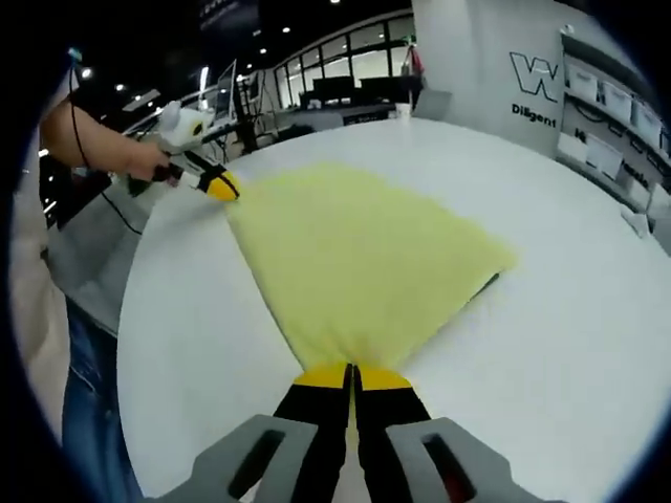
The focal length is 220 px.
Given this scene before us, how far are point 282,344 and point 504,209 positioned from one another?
31.2 cm

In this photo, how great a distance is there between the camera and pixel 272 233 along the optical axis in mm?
245

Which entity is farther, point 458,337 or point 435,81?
point 435,81

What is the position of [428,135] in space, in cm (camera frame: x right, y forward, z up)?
(24.9, 57.4, 39.3)

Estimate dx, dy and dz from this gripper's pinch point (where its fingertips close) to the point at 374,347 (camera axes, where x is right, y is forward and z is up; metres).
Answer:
(0.006, 0.006, 0.002)

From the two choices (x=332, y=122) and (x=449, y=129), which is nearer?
(x=449, y=129)

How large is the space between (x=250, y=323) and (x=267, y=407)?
70 millimetres

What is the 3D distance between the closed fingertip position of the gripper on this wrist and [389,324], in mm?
27

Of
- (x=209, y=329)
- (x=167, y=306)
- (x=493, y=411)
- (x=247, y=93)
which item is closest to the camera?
(x=493, y=411)

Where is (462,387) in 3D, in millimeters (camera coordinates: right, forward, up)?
(71, 108, -77)

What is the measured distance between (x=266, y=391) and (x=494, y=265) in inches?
8.14

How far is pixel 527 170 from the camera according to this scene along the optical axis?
37.6cm

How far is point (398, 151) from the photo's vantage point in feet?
1.443

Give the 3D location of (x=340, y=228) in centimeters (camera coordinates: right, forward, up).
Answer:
(-0.8, 23.3, 3.6)

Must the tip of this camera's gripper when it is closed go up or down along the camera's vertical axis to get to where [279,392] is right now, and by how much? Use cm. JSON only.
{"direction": "down", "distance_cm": 2.6}

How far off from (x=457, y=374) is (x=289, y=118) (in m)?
3.256

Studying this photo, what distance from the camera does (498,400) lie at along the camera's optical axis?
0.095 metres

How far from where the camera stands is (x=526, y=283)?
0.155m

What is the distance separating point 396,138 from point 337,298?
549 mm

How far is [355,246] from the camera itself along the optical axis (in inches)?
8.23

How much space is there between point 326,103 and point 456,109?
1.587 metres

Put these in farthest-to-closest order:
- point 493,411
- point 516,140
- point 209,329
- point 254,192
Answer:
point 516,140 → point 254,192 → point 209,329 → point 493,411

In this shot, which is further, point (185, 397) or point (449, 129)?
point (449, 129)

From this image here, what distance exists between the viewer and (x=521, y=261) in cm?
17.5

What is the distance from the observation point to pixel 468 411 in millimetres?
96

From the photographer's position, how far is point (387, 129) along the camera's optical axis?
0.659 m

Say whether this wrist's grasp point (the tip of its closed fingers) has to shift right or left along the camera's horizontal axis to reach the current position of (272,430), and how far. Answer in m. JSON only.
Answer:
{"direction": "left", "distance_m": 0.035}
